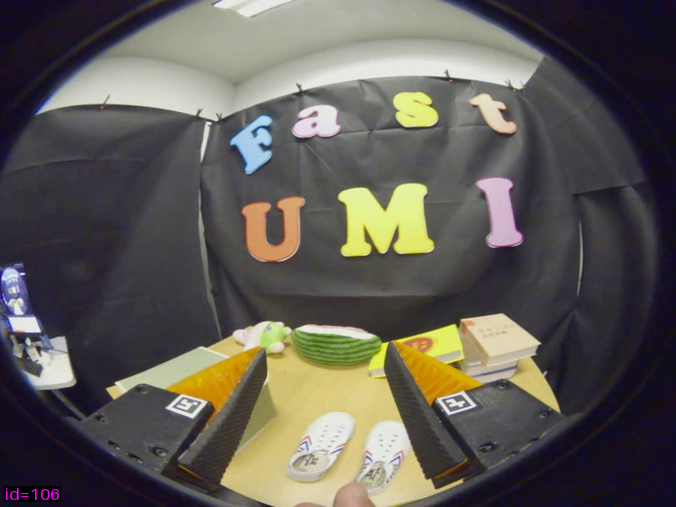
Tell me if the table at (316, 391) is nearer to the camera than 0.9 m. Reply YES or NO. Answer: YES
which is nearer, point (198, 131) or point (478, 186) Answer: point (478, 186)
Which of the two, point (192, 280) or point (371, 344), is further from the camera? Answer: point (192, 280)
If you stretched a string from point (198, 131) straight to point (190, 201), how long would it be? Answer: 0.527 m
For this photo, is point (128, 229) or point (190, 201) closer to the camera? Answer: point (128, 229)
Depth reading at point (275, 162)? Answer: 0.931 m
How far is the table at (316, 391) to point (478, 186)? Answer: 0.963 m
